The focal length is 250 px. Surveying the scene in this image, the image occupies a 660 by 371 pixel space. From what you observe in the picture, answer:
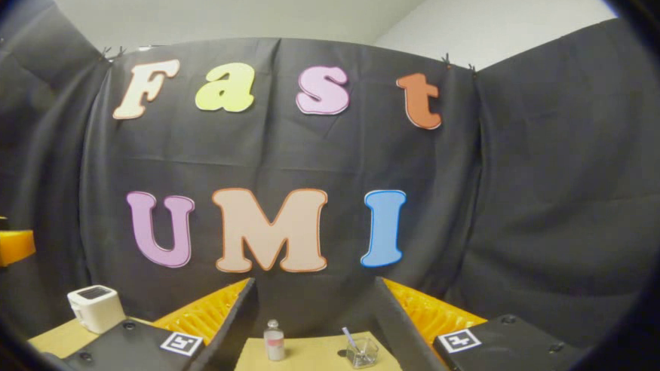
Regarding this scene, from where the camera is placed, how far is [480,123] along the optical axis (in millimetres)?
901

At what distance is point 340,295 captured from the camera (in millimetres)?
804

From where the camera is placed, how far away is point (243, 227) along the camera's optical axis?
0.746 meters

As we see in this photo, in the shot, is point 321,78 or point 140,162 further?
point 321,78

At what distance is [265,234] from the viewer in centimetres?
76.0

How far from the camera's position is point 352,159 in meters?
0.847

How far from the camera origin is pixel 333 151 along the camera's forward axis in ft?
2.747

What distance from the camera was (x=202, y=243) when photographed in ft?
2.345

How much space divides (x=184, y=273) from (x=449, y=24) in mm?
2072

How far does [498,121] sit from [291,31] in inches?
75.87

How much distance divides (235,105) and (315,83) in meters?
0.317

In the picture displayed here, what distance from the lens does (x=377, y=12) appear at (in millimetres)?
1595

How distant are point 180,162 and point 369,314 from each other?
94.5 cm

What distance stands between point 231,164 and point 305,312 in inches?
25.80

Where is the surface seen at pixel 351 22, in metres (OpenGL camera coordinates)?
(0.227, 1.677, -1.747)

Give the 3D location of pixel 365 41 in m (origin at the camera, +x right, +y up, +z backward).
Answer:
(0.397, 1.700, -2.115)

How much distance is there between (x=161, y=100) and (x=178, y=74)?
14.0cm

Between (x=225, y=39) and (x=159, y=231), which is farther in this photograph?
(x=225, y=39)

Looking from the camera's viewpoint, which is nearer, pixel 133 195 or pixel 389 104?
pixel 133 195

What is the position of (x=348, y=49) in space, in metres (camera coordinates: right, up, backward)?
(0.093, 0.681, -0.918)

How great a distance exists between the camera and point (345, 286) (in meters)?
0.807
